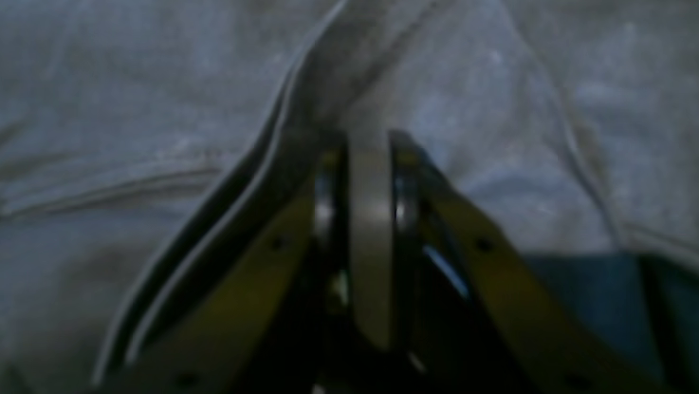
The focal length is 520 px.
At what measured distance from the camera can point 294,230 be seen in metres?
0.090

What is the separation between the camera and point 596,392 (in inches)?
2.18

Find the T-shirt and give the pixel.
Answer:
(622, 83)

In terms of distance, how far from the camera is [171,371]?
0.060 meters

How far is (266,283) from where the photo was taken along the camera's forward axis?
0.251ft

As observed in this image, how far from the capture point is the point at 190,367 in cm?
6.1

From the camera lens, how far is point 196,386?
0.188 ft
